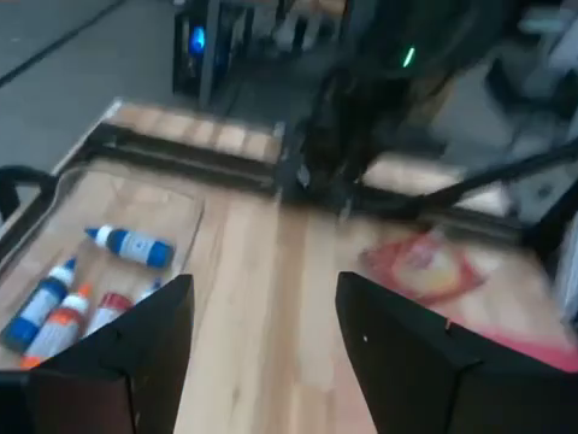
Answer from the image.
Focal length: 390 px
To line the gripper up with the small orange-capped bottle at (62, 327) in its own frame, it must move 18 cm down.
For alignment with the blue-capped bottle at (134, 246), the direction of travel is left.
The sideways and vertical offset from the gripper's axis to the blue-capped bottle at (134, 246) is 14 cm left and 14 cm down.
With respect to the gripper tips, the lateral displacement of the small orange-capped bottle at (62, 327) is 19 cm left.
